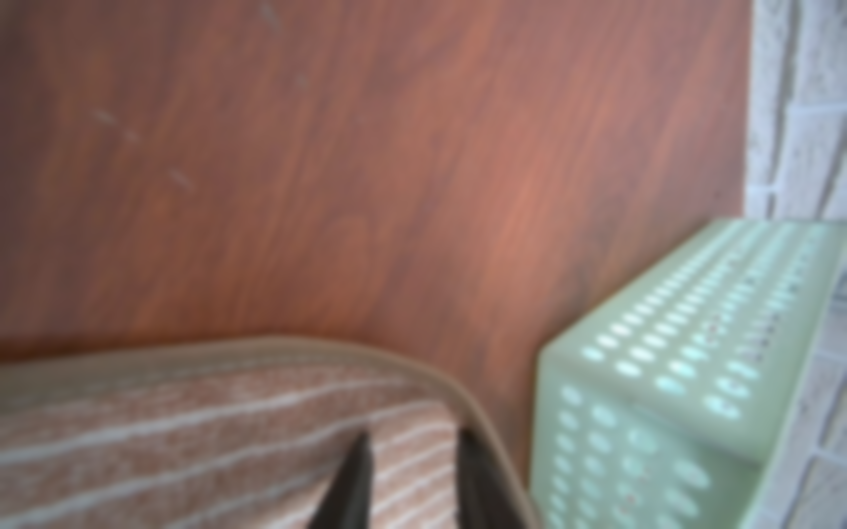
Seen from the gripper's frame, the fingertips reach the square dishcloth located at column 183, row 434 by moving 50 millimetres to the left, 30 millimetres up and 21 millimetres back.
